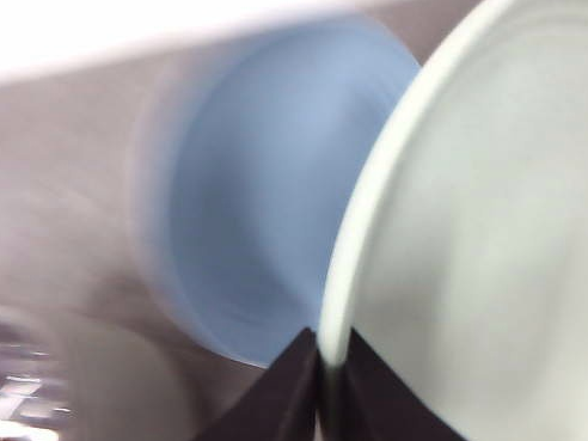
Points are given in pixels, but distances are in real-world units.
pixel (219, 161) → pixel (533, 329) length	7.0 inches.
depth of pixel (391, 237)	5.2 inches.
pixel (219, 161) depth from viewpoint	11.4 inches.
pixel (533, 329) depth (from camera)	6.8 inches.
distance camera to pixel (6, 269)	23.2 inches.
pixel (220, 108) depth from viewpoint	11.0 inches.
